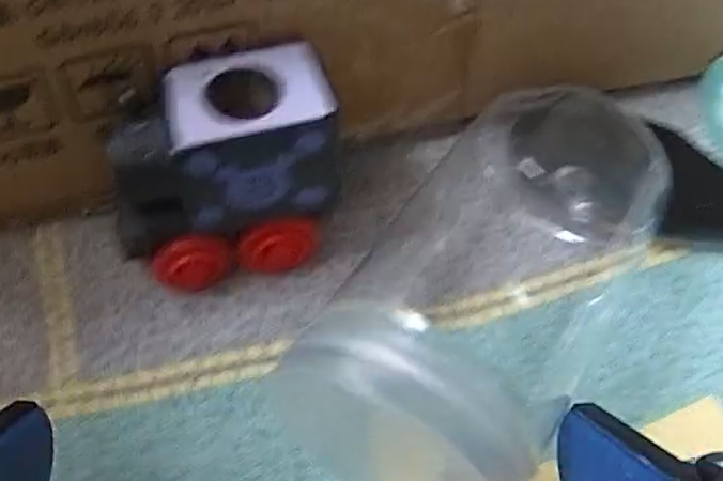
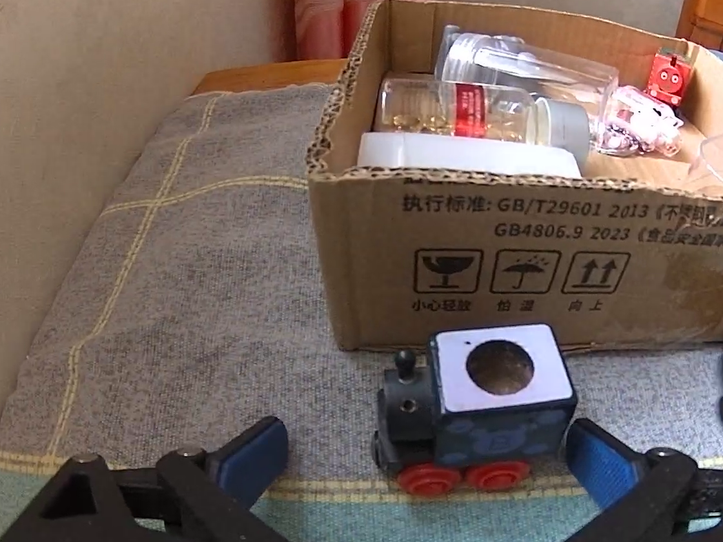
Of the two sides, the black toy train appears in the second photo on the right.
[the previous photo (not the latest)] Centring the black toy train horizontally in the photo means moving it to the right.
